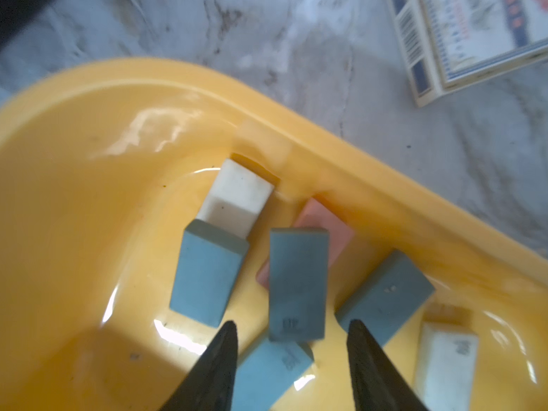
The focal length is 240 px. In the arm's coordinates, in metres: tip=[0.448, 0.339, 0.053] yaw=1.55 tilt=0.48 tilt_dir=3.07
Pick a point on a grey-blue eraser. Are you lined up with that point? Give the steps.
Grey-blue eraser: pixel (297, 285)
Going straight down, the gripper lands at: (295, 329)
Error right in the picture ≈ 0.000 m
Error up in the picture ≈ 0.018 m
Picture right, in the arm's axes = (cos(yaw), sin(yaw)) = (cos(1.55), sin(1.55)) = (0.021, 1.000)
Picture up, in the arm's axes = (-sin(yaw), cos(yaw)) = (-1.000, 0.021)
Move = error right × picture right + error up × picture up = 0.000 × (0.021, 1.000) + 0.018 × (-1.000, 0.021) = (-0.018, 0.000) m
Goal = tip + move = (0.448, 0.339) + (-0.018, 0.000) = (0.430, 0.339) m
Length of the move = √((-0.018)² + 0.000²) = 0.018 m
Lined up (within 0.02 m)? 0.018 < 0.02, so yes
